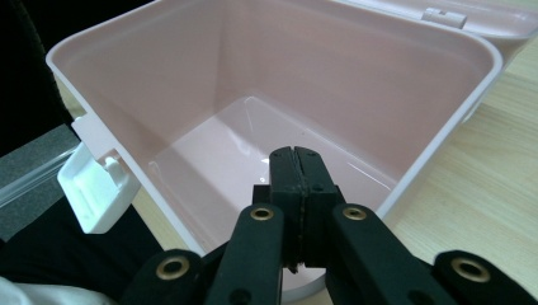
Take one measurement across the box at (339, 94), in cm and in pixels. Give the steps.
Real span ≈ 18.0 cm
Edge pixels: (88, 145), (502, 61)
Span in pixels = √((502 - 88)² + (145 - 61)²) = 422 px
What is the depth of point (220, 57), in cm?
27.1
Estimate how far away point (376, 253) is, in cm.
5.6
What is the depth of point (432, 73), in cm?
15.2
